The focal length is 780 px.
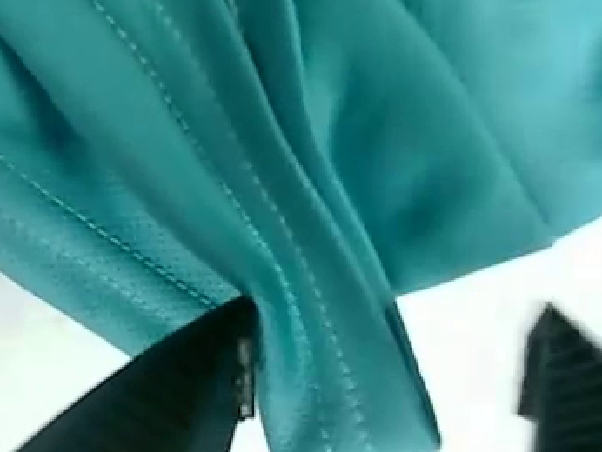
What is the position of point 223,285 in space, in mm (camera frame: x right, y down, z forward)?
(-13, 10, 136)

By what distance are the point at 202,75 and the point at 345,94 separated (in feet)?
0.079

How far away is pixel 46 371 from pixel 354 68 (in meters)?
0.081

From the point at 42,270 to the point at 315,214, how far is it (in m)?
0.047

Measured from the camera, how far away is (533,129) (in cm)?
13.5

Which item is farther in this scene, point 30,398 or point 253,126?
point 30,398

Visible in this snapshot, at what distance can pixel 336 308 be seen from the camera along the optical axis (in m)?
0.136

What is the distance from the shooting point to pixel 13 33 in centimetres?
12.0

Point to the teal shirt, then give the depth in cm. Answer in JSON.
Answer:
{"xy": [319, 385], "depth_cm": 14.2}

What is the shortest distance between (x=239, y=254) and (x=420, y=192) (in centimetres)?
3.3

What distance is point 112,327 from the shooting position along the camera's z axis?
0.454 feet

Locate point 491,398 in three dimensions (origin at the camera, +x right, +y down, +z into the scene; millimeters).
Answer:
(39, 35, 161)

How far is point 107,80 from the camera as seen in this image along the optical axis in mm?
123

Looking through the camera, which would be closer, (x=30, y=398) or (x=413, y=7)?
(x=413, y=7)

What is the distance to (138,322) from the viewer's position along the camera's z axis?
13.8cm

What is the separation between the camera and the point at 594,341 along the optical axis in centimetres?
11.6

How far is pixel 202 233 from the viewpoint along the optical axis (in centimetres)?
13.1
